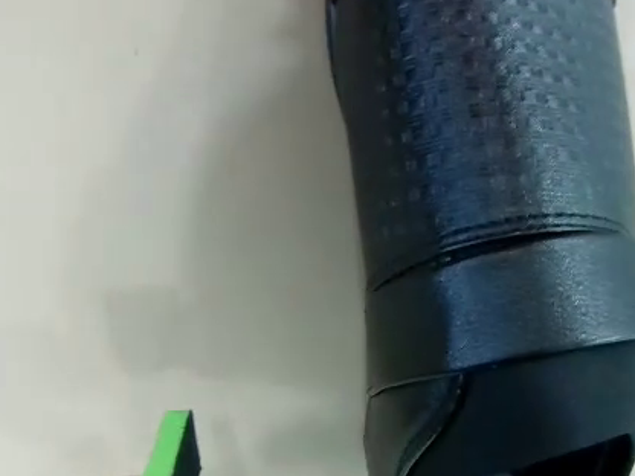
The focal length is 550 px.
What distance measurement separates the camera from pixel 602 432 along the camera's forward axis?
9.0 cm

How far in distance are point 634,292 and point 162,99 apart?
0.432ft

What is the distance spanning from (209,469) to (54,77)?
0.515 ft

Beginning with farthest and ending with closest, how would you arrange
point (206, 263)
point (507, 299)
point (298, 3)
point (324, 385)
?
point (324, 385) > point (206, 263) > point (298, 3) > point (507, 299)

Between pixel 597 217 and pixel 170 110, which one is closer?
pixel 597 217

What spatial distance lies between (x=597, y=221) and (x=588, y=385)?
1.26 inches

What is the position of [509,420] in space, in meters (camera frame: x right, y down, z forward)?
(0.036, 0.033, 0.094)

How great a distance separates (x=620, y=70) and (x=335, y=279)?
0.109m

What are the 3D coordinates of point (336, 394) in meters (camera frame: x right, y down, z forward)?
(0.007, 0.058, 0.200)

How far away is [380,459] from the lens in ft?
0.393

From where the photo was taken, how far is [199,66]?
15.2cm

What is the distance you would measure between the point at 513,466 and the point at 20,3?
171 millimetres

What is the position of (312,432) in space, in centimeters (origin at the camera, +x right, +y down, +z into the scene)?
(-0.2, 7.5, 20.5)

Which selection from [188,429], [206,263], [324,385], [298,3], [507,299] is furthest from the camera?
[324,385]

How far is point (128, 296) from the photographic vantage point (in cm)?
17.4

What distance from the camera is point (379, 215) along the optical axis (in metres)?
0.123

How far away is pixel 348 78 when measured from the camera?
13.3cm

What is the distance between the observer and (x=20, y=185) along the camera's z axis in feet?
0.510

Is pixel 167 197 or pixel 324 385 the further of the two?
pixel 324 385

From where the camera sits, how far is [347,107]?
137 millimetres

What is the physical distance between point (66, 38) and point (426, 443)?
0.142m

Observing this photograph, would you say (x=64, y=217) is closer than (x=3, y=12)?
No

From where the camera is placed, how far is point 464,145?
10.6 centimetres
